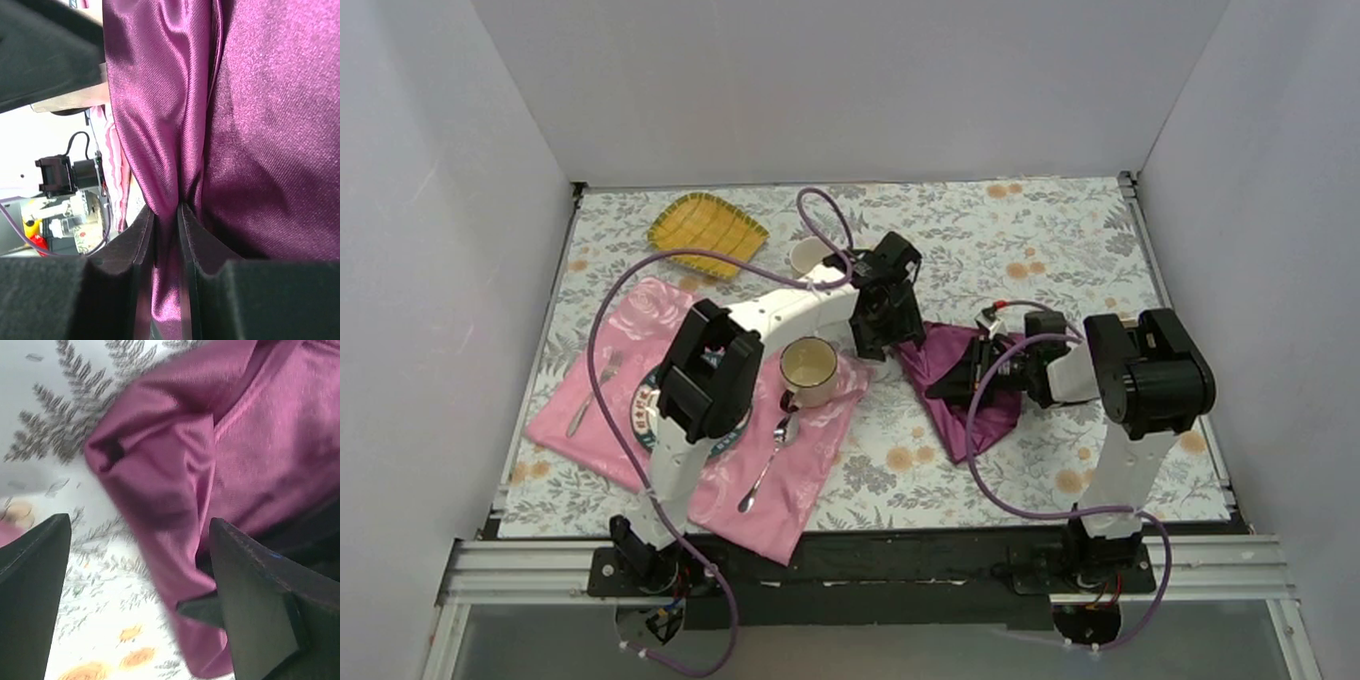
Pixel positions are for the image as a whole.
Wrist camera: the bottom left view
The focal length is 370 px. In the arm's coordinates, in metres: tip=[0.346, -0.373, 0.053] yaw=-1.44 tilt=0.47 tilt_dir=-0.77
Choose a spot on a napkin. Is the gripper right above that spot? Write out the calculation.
Napkin: at (271, 430)
Where the gripper would land: (127, 508)
Error right in the picture ≈ 0.081 m
Error up in the picture ≈ 0.017 m
Picture right, in the arm's axes = (cos(yaw), sin(yaw)) = (cos(-1.44), sin(-1.44)) = (0.130, -0.991)
Picture up, in the arm's axes = (-sin(yaw), cos(yaw)) = (0.991, 0.130)
Move = error right * picture right + error up * picture up = 0.081 * (0.130, -0.991) + 0.017 * (0.991, 0.130) = (0.027, -0.078) m
Goal = tip + move = (0.346, -0.373) + (0.027, -0.078) = (0.373, -0.451) m
Length of the move = sqrt(0.027^2 + (-0.078)^2) = 0.083 m
Lined up (within 0.02 m)? 0.083 >= 0.02, so no
